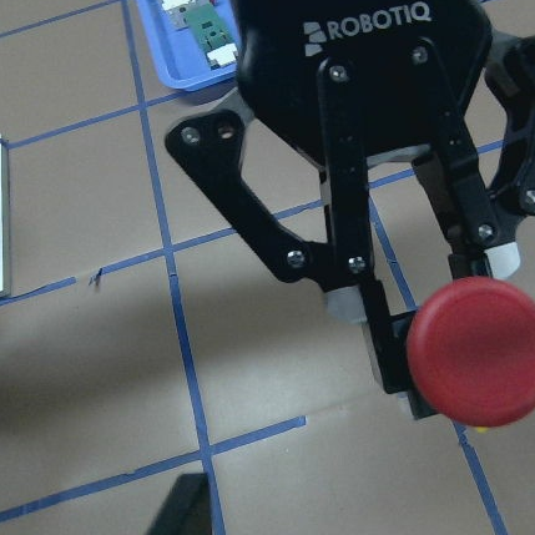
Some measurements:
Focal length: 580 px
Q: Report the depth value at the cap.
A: 15.6 cm
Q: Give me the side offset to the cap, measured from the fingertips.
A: 2.7 cm to the right
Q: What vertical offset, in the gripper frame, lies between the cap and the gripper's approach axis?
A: 3.7 cm up
